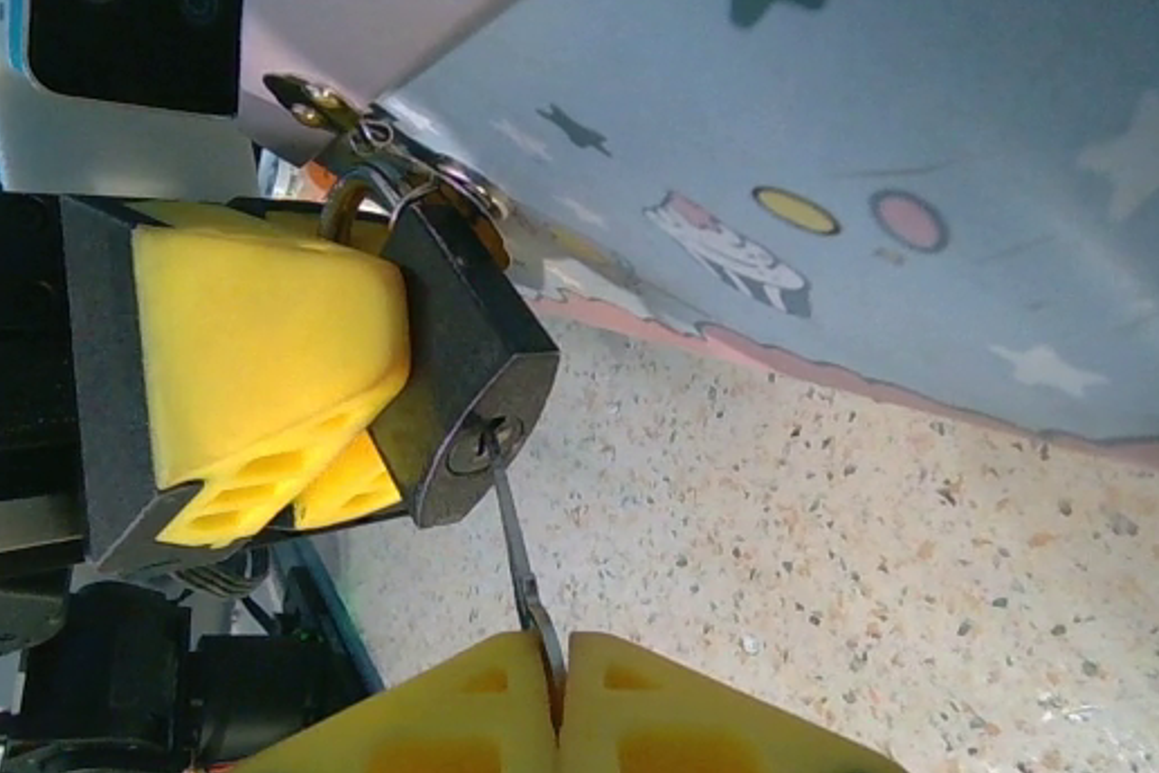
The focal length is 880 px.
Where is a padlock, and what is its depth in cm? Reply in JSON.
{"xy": [486, 358], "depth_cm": 10.0}
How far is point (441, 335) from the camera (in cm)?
10.6
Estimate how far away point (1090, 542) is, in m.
0.13
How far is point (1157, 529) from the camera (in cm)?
12.1
